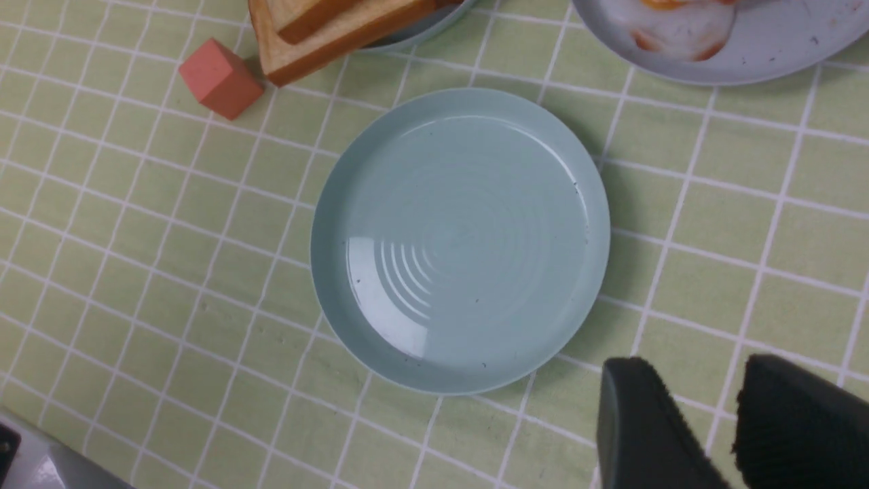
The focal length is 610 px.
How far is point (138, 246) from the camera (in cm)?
46.3
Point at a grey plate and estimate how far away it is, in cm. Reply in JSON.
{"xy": [459, 233], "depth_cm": 38.1}
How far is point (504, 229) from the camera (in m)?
0.372
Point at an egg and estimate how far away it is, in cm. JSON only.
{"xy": [677, 28], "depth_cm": 35.5}
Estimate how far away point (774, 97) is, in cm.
33.8
